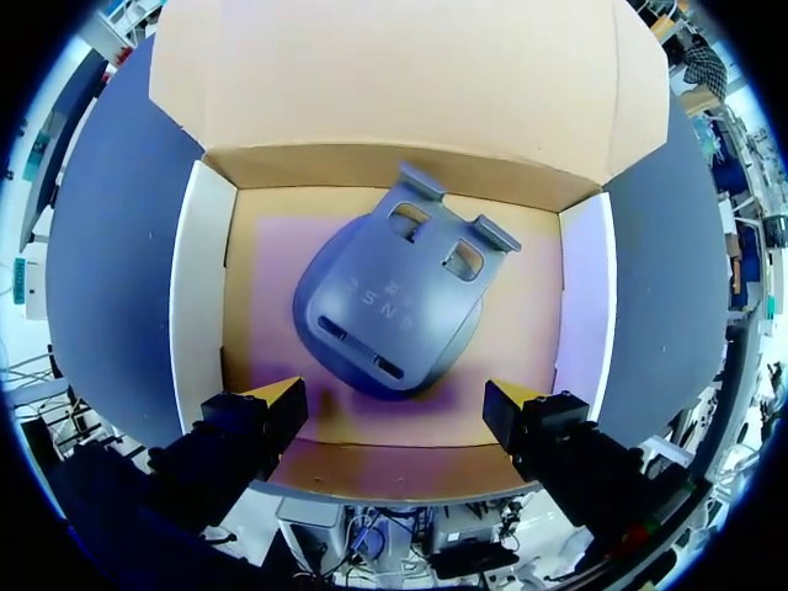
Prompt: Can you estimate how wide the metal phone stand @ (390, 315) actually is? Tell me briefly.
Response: Roughly 3 in.

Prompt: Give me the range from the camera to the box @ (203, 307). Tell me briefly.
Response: Close to 4 in.

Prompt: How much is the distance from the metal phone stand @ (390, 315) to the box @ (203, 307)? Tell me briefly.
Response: Approximately 4 in.

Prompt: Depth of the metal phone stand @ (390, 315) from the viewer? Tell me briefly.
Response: Roughly 4 in.

